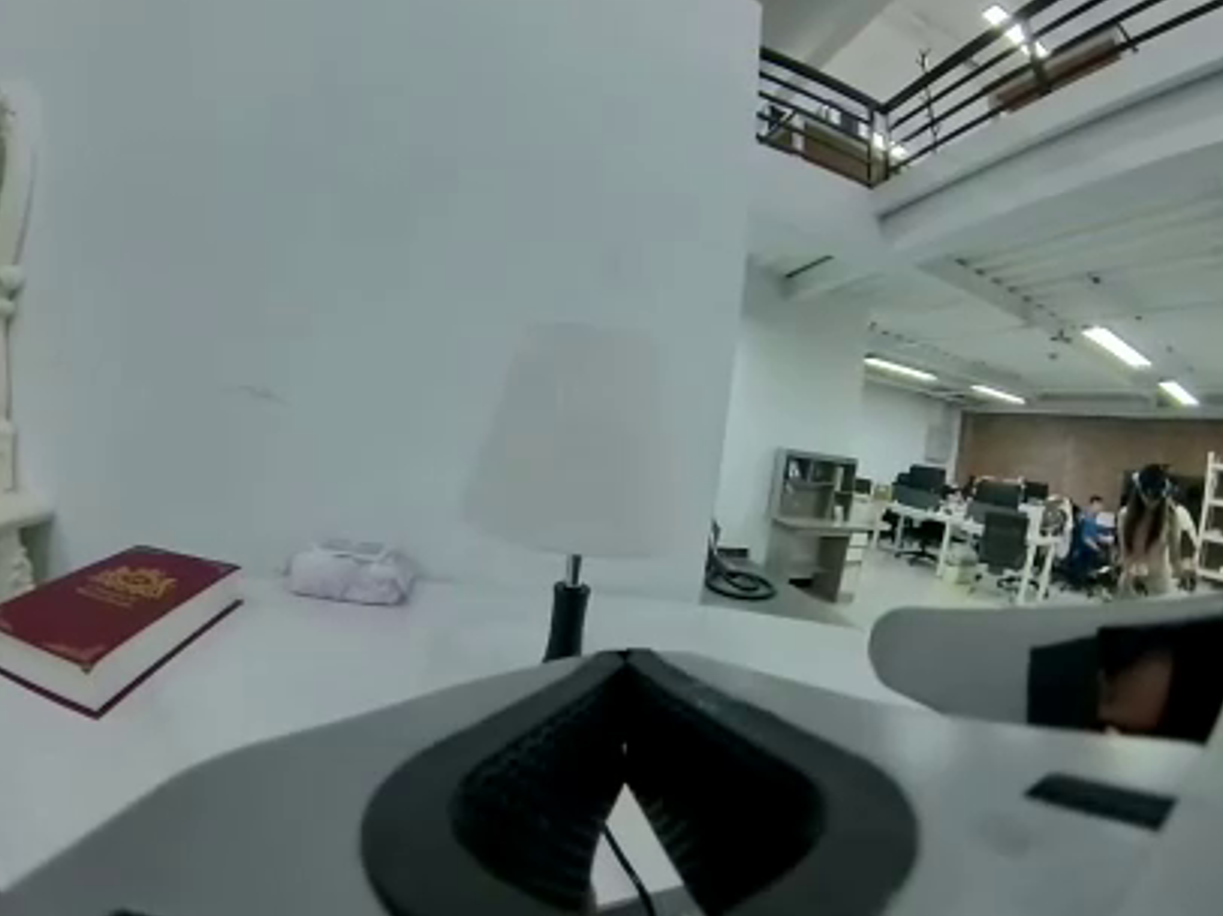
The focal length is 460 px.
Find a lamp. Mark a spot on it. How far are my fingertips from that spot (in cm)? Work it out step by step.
Where the fingertips would meet: at (639, 643), depth ~ 11.0 cm
Lamp: at (576, 450), depth ~ 33.5 cm
Forward = object depth - fingertip depth = 33.5 - 11.0 = 22.5 cm
Right of the fingertips ~ -3.1 cm
Down from the fingertips ~ -4.1 cm
Total distance = sqrt(forward**2 + right**2 + down**2) = sqrt(22.5**2 + (-3.1)**2 + (-4.1)**2) = 23.1 cm
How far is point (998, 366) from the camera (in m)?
4.181
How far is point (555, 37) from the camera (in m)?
0.682
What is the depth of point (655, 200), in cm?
73.9
